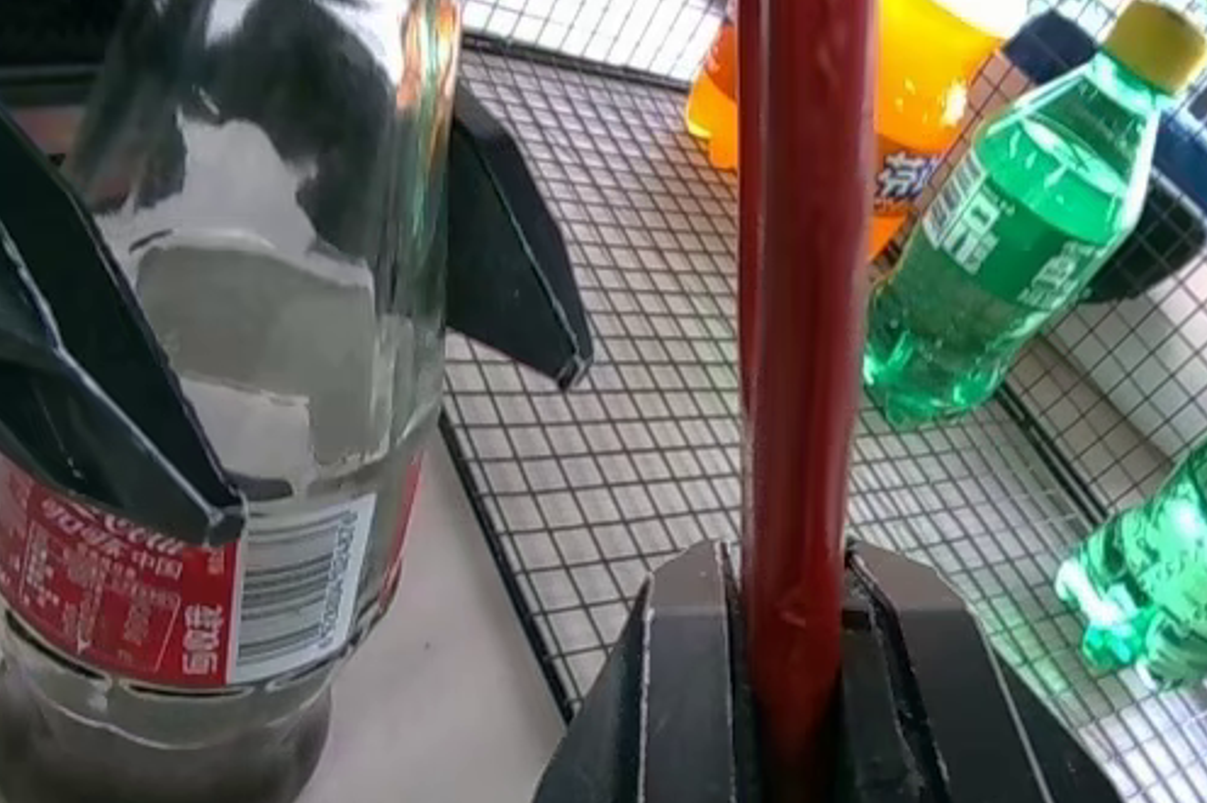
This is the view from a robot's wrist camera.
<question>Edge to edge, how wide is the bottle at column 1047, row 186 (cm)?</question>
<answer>5.3 centimeters</answer>
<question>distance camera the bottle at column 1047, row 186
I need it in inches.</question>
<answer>11.1 inches</answer>
